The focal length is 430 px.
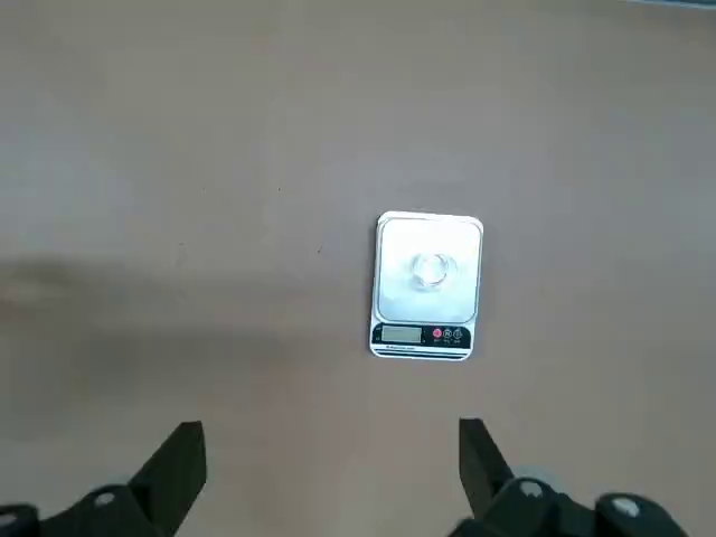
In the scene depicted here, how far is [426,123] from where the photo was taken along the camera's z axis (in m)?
0.600

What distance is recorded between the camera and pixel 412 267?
584mm

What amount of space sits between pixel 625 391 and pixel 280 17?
2.392 ft

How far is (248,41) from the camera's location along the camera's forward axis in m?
0.580

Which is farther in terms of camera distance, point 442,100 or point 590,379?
point 590,379

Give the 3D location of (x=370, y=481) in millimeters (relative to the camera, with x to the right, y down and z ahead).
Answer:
(17, 311, 635)

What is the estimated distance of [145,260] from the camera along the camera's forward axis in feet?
1.963

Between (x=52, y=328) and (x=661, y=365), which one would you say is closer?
(x=52, y=328)

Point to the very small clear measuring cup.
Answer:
(431,270)

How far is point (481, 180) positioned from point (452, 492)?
0.461 metres

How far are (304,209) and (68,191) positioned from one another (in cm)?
32.2

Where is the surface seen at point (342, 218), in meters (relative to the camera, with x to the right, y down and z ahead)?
(-0.023, -0.072, 0.606)

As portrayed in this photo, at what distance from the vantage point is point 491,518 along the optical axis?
8.7 centimetres

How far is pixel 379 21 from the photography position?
586mm

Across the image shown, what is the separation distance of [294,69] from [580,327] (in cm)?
54.6

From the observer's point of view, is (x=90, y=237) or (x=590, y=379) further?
(x=590, y=379)

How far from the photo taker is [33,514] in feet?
0.336

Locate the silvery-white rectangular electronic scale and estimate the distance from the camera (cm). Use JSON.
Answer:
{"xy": [425, 333], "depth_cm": 60.3}

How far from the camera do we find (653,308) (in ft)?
2.082
